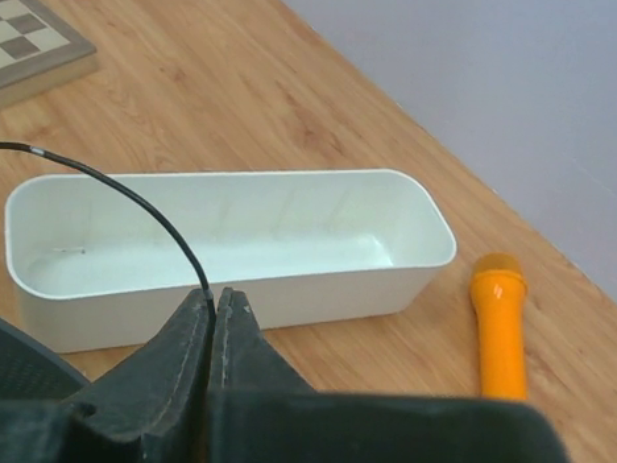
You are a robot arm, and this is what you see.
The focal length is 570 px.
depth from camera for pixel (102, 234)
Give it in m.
It's roughly 0.435m from the lens.
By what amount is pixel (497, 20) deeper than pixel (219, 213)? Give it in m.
Estimated 0.146m.
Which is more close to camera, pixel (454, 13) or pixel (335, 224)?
Pixel (335, 224), by the look of it.
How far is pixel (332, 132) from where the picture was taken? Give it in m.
That's 0.648m.
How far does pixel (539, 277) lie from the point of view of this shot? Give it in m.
Maybe 0.606m.
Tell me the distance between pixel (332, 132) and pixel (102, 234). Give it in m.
It's about 0.307m.
